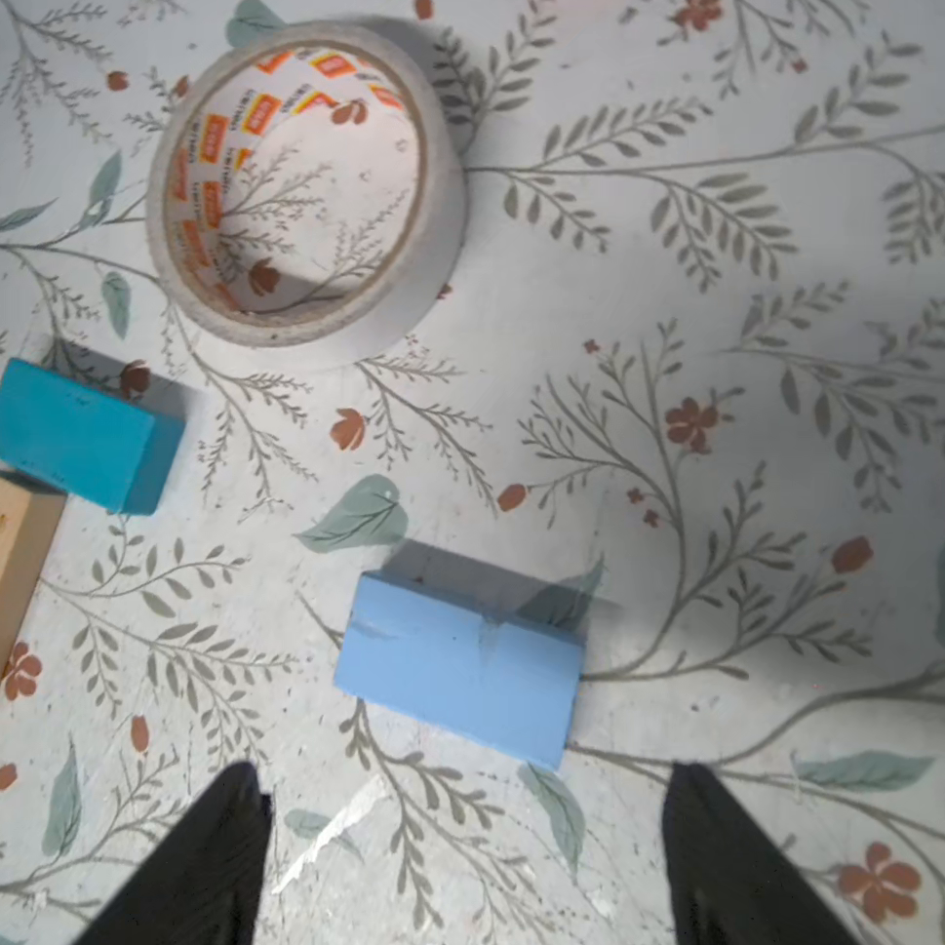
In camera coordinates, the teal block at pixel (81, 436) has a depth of 20.1 cm.
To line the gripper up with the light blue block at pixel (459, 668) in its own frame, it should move 0.4 cm left and 3.6 cm down.
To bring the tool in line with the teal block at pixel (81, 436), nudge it left.
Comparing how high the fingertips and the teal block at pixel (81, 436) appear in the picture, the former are lower.
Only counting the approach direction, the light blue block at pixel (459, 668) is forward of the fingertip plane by 5.9 cm.
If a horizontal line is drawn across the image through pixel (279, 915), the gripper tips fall above it.
